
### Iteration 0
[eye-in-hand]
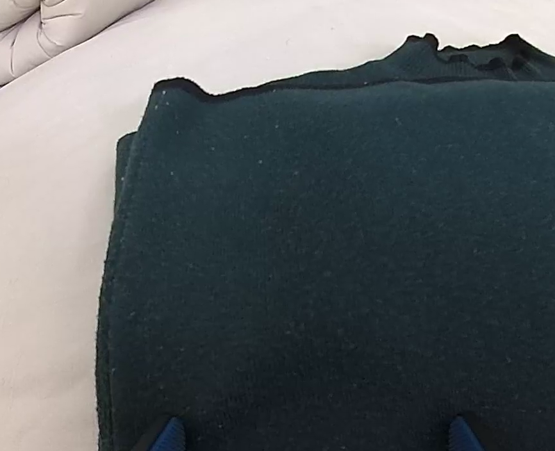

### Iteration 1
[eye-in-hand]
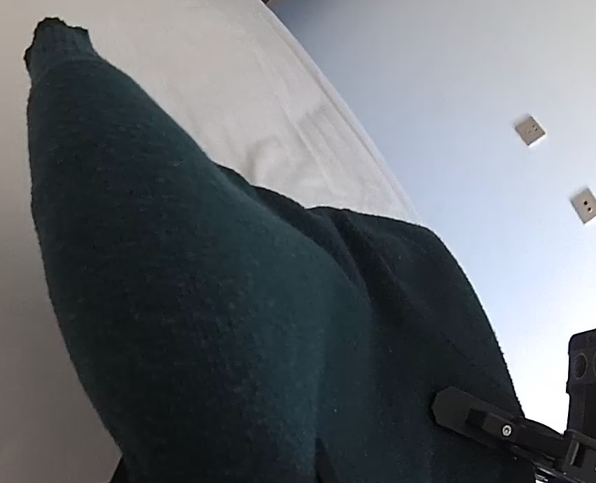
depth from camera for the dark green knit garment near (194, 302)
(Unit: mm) 81 millimetres
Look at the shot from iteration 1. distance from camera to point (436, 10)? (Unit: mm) 1484 millimetres
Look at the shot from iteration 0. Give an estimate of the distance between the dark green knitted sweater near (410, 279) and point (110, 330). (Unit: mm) 97 millimetres
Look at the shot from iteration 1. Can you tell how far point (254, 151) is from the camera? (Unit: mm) 467 millimetres
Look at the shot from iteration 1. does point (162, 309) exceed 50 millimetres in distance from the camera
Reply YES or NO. YES
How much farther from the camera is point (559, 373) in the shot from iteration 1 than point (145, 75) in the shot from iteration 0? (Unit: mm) 751 millimetres
